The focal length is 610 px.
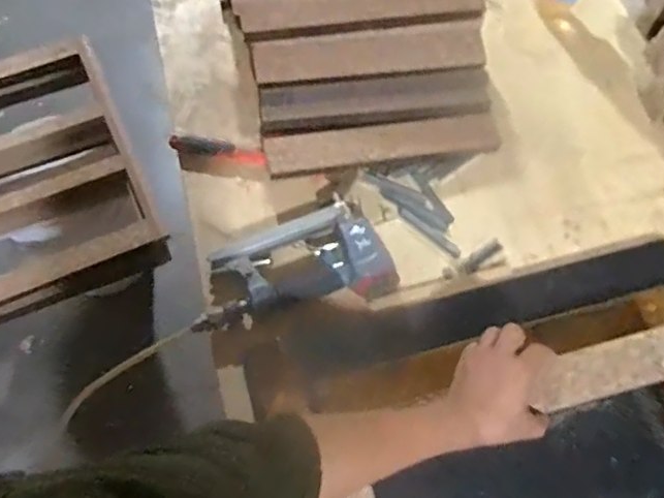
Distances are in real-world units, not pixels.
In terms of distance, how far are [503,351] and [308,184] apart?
0.34 m

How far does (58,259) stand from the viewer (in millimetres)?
1135

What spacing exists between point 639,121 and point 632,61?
4.03 inches

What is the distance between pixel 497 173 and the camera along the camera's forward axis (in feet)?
2.70

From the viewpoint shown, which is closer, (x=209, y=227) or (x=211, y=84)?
(x=209, y=227)

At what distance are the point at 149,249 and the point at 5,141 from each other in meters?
0.41

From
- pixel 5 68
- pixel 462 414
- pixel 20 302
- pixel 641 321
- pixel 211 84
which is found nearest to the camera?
pixel 462 414

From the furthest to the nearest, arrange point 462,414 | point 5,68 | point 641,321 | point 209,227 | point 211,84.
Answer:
point 5,68
point 211,84
point 209,227
point 641,321
point 462,414

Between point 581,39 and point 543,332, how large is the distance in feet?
1.65

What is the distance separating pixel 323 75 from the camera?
0.83 meters

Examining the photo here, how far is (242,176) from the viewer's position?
2.662 ft

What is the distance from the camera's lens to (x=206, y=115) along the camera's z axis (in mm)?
864

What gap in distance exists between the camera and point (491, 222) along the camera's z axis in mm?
791

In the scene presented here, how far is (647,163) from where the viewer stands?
0.83 metres

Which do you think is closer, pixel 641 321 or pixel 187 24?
pixel 641 321

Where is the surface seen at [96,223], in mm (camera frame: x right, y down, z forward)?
(-473, -51, 1212)

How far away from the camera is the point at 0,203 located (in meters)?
1.17

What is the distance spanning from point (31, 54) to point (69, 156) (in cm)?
26.0

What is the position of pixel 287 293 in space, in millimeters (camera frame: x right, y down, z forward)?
(-52, 53, 715)

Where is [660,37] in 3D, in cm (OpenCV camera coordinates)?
(44.0, -28.3, 82.6)

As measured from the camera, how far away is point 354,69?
2.722ft

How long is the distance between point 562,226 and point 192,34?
0.60 metres

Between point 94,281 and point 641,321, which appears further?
point 94,281
